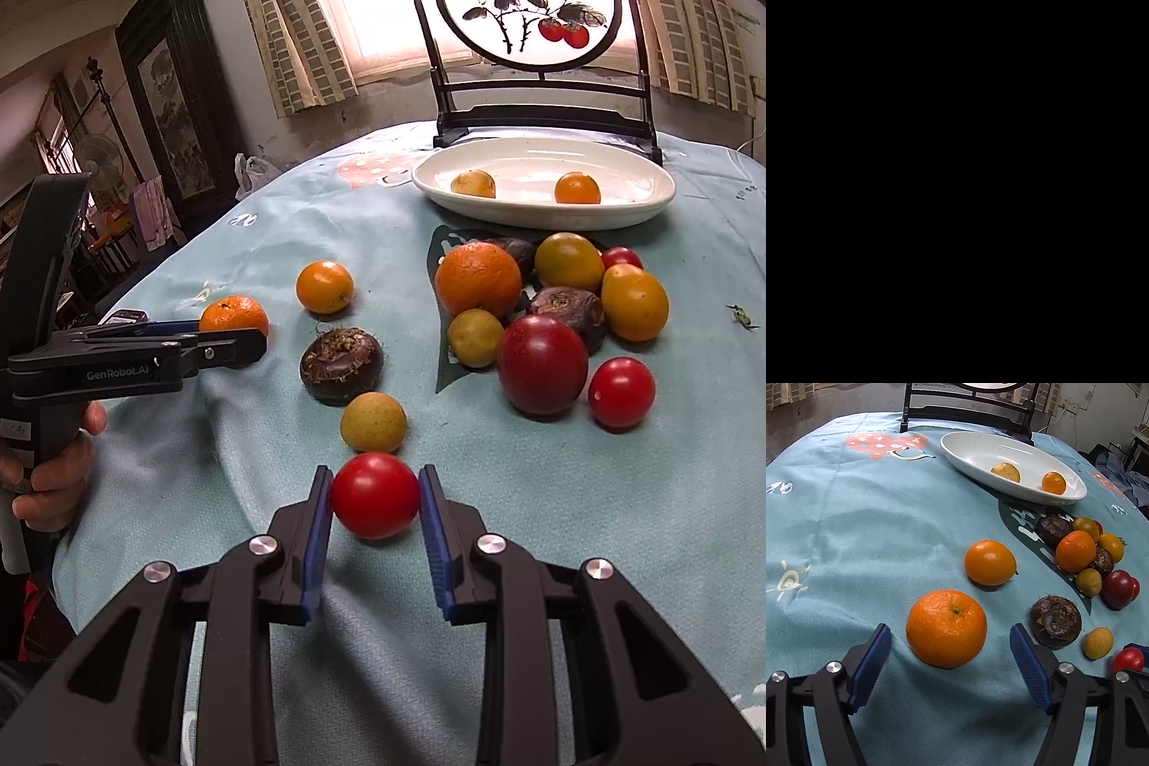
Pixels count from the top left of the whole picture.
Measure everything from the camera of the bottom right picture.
[request] Find the distance between the large orange seen at column 946, row 628 and the camera. (Unit: metres) A rough figure will do. Number only.
[reply] 0.10
[request] is the small orange fruit seen at column 1053, row 483 nearer to camera compared to the dark brown fruit seen at column 1055, row 622
[reply] no
[request] Could you check which is nearer to the camera, the framed stand seen at column 967, row 397 or the smaller orange fruit seen at column 989, row 562?
[reply] smaller orange fruit
[request] What's the depth of point column 1065, row 718 in this frame? (Unit: metres) A rough figure will do. Number only.
[reply] 0.05
[request] Does the white oval dish seen at column 974, row 455 lie farther from the camera than point column 1047, row 584?
[reply] yes
